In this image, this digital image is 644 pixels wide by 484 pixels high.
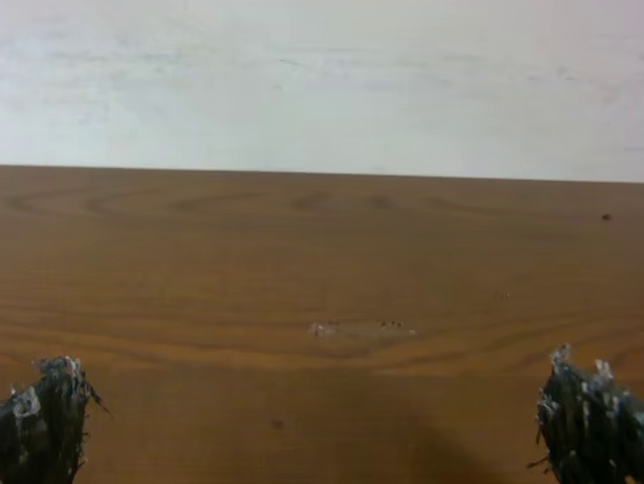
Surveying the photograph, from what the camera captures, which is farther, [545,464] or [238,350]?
[238,350]

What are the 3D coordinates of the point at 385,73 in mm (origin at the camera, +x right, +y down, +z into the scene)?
(75, -202, 555)

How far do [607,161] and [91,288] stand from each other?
63.8 centimetres

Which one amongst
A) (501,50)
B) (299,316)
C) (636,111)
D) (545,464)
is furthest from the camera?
(636,111)

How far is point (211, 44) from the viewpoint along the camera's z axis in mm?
532

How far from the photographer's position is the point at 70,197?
0.523 m

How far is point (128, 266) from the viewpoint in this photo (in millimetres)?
412

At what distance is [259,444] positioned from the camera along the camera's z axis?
0.269m

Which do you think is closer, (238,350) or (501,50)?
(238,350)

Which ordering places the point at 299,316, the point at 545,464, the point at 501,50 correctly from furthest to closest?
the point at 501,50 → the point at 299,316 → the point at 545,464

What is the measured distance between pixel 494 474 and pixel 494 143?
445mm

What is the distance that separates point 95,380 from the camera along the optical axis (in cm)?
30.1

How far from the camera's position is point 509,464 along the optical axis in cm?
27.1

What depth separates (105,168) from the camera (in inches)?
23.44

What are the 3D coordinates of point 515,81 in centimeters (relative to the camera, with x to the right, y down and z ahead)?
(23.3, -19.4, 56.6)

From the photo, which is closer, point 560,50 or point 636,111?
point 560,50

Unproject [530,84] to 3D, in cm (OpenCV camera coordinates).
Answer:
(25.3, -19.1, 56.9)

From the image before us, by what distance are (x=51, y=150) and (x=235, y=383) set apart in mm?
462

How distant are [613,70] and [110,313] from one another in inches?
24.25

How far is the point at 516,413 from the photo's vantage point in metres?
0.302

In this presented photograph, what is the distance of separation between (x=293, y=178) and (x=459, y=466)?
0.410 meters

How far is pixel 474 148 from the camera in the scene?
23.90 inches

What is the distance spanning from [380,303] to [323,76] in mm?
303
